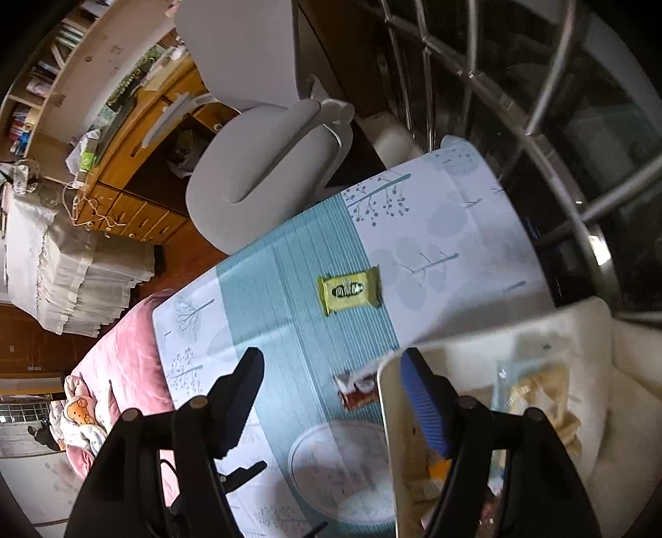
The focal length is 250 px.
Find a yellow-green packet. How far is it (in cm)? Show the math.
Location: (350, 290)
Opposite edges: (319, 296), (379, 286)
Size in the image = √((379 − 319)² + (296 − 286)²) = 61 px
True size ≈ 7.4 cm
Distance = focal length × true size ÷ size in the image = 250 × 7.4 ÷ 61 = 30.3 cm
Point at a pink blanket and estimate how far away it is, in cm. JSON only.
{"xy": [120, 364], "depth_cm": 71.4}
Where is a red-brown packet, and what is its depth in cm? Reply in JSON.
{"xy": [356, 389], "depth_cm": 27.8}
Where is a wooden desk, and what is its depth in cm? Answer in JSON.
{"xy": [137, 137], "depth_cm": 62.3}
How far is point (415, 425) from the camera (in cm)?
24.5
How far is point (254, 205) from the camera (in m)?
0.616
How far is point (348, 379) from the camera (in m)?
0.290
